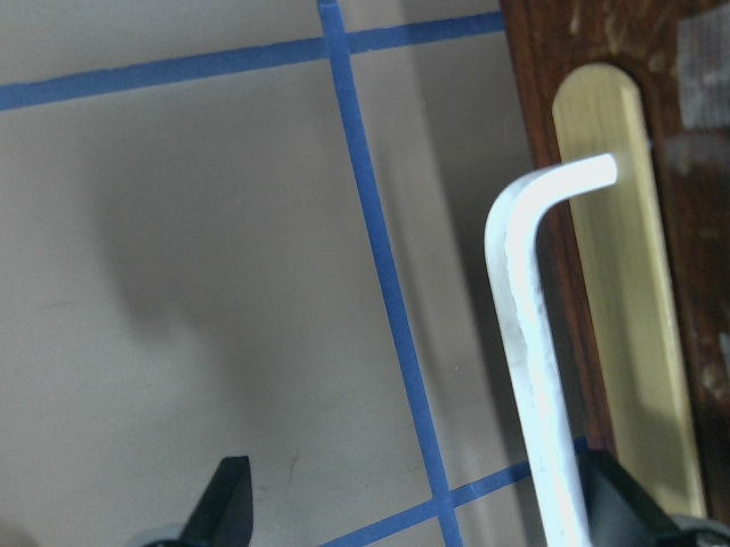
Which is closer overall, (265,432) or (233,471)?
(233,471)

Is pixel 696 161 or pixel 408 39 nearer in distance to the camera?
pixel 696 161

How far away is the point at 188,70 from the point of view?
22.9cm

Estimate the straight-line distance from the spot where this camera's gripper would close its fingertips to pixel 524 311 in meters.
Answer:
0.06

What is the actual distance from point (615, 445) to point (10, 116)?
0.25 meters

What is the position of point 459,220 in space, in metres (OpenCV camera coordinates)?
(0.047, -0.028, 0.271)

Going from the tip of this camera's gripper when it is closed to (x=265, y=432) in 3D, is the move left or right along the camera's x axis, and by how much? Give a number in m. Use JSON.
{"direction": "left", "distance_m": 0.061}

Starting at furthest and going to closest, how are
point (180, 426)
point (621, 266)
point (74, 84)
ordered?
point (180, 426) → point (74, 84) → point (621, 266)

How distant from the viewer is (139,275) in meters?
0.23

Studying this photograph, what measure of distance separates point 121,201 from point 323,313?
0.10m

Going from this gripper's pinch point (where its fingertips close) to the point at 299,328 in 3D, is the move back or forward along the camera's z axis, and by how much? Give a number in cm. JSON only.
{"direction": "forward", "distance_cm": 9.1}

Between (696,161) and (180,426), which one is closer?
(696,161)

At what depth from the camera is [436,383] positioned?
27.4 cm

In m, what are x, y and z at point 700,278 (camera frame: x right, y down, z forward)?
(0.078, 0.001, 0.123)

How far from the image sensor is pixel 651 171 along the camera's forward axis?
127 mm

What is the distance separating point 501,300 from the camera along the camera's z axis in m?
0.13

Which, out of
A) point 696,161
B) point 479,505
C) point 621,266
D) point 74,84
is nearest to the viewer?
point 696,161

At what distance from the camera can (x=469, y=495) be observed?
0.28 metres

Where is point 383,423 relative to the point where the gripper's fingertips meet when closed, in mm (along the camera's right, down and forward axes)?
(-4, 17, 107)

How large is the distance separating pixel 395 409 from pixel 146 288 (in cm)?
13.2

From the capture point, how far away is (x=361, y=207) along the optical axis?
0.26 metres

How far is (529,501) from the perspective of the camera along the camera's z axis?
297 mm

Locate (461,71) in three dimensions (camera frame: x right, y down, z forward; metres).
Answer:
(0.047, -0.103, 0.266)

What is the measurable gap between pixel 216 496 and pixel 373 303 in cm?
14.8

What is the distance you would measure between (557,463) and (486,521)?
18.3 cm

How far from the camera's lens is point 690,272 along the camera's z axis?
0.12 meters
